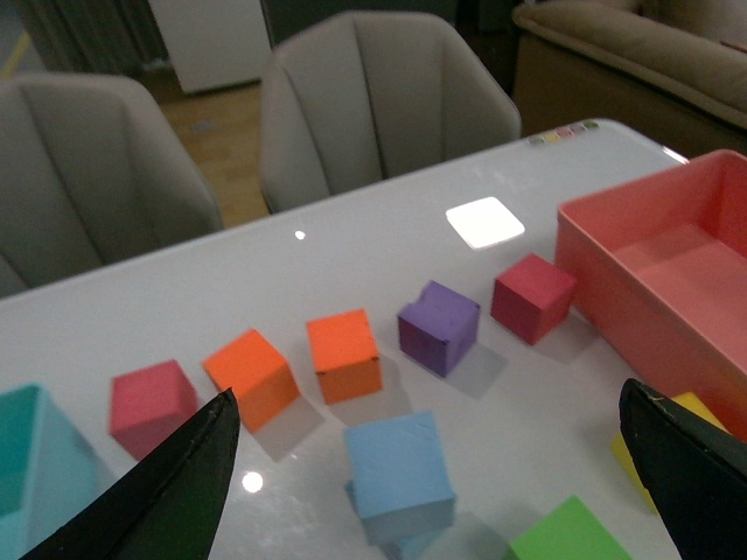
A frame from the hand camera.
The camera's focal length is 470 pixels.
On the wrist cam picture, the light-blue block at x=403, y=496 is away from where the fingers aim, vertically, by 18.5 cm down.
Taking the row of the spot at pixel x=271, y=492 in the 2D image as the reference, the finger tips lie above it.
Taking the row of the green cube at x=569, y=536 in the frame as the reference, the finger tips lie above it.
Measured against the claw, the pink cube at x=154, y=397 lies left.
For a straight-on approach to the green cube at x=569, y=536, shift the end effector 12.0 cm right and 22.3 cm down.
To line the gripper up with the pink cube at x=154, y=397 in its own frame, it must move 21.5 cm down.
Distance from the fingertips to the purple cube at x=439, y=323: 34.2 cm.
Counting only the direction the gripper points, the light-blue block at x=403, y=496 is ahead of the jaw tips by 10.5 cm.
